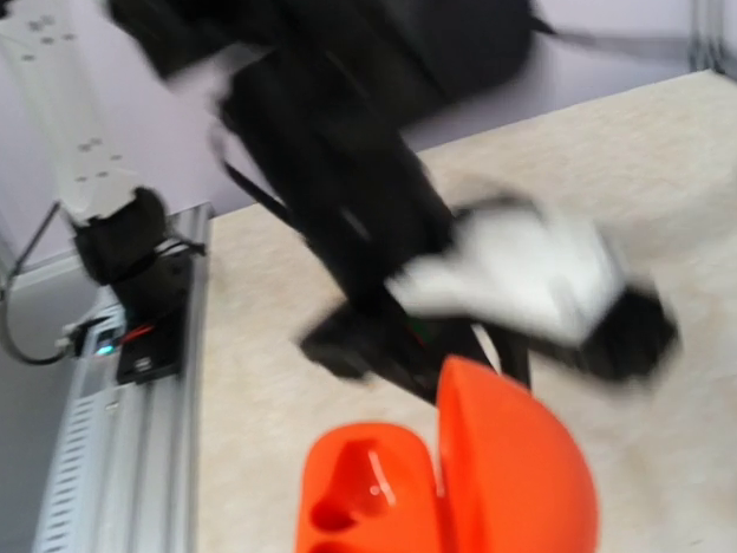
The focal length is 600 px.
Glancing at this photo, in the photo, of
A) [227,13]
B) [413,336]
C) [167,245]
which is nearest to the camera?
[227,13]

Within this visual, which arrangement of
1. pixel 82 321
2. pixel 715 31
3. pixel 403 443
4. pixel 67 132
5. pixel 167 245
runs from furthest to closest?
pixel 715 31, pixel 167 245, pixel 82 321, pixel 67 132, pixel 403 443

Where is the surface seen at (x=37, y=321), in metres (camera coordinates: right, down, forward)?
(-0.392, 0.054, 0.657)

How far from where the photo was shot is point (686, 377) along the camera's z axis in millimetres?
388

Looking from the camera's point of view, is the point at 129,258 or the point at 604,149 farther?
the point at 604,149

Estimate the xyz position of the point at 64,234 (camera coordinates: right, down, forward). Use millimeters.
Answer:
(-417, -58, 772)

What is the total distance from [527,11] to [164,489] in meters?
0.40

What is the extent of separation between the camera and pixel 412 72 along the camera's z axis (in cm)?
15.3

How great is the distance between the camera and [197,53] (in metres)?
0.20

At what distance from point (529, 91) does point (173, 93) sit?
46.7 cm

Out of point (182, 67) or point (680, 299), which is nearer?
point (182, 67)

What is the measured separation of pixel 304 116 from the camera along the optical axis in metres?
0.20

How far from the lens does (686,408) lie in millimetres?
369

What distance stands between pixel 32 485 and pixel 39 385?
134 millimetres

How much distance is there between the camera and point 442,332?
222 mm

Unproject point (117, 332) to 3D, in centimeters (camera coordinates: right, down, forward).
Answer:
(-26.1, 5.9, 59.8)

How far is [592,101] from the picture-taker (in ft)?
2.46

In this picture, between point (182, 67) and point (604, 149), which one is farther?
point (604, 149)

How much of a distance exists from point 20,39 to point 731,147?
2.218ft

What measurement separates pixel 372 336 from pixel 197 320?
40.1 cm

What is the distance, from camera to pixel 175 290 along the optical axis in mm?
594

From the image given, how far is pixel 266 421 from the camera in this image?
0.46 m

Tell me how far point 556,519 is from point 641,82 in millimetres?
894
